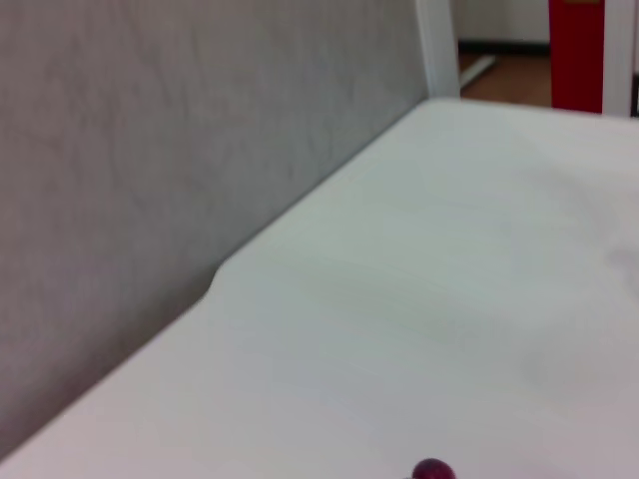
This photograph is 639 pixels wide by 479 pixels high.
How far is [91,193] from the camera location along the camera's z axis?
1.649 ft

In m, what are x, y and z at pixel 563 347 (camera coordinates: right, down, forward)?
(0.177, 0.075, 0.435)

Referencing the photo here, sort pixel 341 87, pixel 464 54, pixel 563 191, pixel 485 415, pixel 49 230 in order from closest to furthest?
pixel 485 415
pixel 49 230
pixel 563 191
pixel 341 87
pixel 464 54

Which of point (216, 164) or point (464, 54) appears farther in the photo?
point (464, 54)

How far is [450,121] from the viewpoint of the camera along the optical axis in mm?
736

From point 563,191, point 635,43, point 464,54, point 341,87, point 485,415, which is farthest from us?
point 464,54

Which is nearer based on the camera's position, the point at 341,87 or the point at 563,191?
the point at 563,191

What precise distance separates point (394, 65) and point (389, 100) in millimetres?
41

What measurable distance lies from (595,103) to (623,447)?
1108 mm

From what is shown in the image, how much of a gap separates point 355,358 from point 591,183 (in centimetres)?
28.6

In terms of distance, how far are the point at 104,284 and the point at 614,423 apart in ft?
1.339

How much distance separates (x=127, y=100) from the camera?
1.646ft

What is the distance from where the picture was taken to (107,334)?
1.817 feet

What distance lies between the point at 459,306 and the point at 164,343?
26.1cm

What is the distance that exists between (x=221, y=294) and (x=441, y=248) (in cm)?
21.2

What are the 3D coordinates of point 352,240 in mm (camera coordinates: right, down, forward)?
(40, -1, 598)

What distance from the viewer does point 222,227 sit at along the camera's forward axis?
61.6 centimetres

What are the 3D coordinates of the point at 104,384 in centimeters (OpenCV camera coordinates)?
(-17.9, 12.3, 52.6)

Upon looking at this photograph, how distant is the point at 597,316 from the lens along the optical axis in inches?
17.66

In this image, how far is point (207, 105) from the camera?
561 millimetres

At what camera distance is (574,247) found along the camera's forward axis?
1.673ft

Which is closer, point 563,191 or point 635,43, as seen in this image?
point 563,191

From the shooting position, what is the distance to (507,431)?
1.296 feet
